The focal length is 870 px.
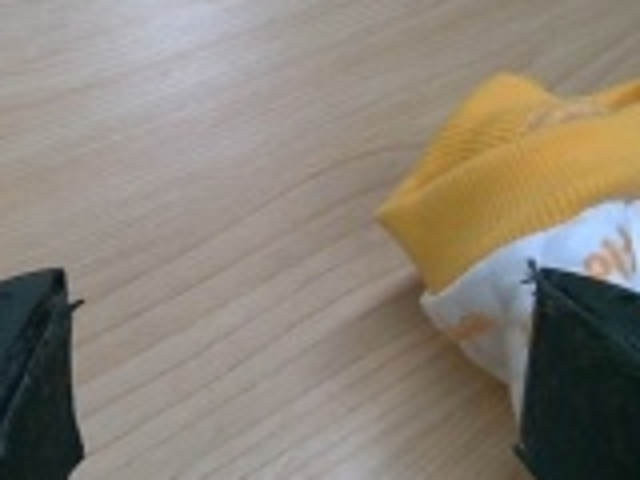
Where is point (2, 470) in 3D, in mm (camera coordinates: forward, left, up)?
(71, 27, -20)

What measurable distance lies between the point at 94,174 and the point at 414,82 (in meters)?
0.117

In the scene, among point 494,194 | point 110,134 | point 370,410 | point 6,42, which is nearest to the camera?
point 494,194

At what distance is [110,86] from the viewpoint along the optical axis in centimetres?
29.4

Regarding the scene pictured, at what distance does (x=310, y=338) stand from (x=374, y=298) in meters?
0.023

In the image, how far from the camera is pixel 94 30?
312 millimetres

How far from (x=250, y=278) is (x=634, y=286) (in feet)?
0.344

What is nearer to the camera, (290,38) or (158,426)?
(158,426)

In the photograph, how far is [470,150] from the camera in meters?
0.214

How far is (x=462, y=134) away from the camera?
0.218m

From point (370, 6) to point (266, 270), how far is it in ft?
0.451

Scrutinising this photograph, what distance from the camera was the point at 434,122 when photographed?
30.0 centimetres

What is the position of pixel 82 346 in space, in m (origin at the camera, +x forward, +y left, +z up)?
(0.223, 0.063, -0.028)

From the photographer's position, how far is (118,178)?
266 mm

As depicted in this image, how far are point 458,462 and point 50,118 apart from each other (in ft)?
0.548

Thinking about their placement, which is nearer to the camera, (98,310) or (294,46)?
(98,310)

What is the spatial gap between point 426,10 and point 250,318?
0.162 metres

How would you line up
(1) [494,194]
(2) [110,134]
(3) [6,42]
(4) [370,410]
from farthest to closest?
(3) [6,42] → (2) [110,134] → (4) [370,410] → (1) [494,194]

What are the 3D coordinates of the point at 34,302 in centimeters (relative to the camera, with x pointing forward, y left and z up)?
(8.8, 3.0, -0.6)

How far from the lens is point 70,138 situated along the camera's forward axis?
0.275m

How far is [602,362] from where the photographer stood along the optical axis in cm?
8.9

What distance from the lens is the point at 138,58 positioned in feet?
1.000

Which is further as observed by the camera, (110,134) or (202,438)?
(110,134)
